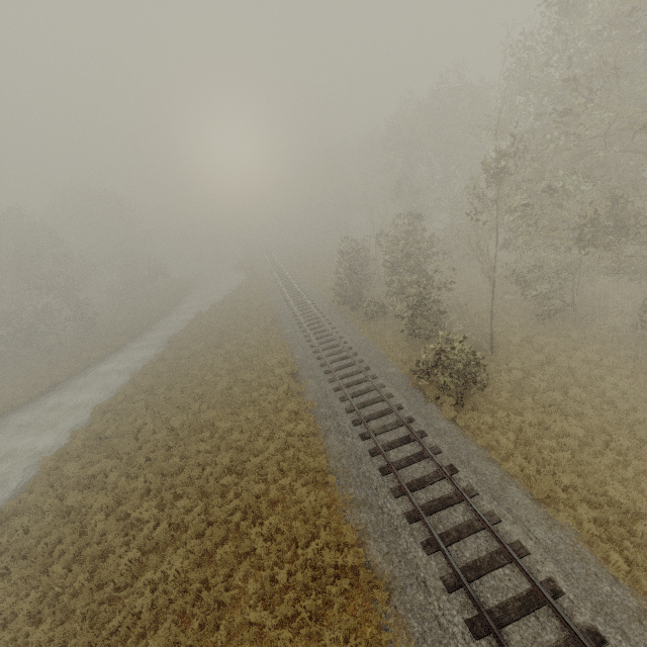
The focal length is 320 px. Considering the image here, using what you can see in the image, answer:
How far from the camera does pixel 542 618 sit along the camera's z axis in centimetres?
750

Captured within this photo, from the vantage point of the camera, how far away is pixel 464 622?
25.3 ft

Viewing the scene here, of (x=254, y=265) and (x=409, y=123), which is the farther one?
(x=254, y=265)

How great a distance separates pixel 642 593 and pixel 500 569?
3.10 m

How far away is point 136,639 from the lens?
9.32 metres

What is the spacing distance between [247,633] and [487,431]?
10.8 metres

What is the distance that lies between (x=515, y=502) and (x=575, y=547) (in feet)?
5.51

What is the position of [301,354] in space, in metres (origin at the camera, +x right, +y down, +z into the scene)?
(-1.51, 2.14, 22.45)

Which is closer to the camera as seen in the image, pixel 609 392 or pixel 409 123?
pixel 609 392

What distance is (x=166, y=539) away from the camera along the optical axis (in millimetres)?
11828

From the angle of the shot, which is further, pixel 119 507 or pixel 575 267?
pixel 575 267

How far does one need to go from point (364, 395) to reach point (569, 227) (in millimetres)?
12742

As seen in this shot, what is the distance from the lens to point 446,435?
13.2 m

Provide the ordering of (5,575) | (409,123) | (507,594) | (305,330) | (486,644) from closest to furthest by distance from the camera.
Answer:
(486,644) → (507,594) → (5,575) → (305,330) → (409,123)

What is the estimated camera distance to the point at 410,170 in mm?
31938

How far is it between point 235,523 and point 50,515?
881 centimetres

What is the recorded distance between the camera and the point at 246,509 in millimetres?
12266

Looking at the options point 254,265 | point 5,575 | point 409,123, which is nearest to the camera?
point 5,575
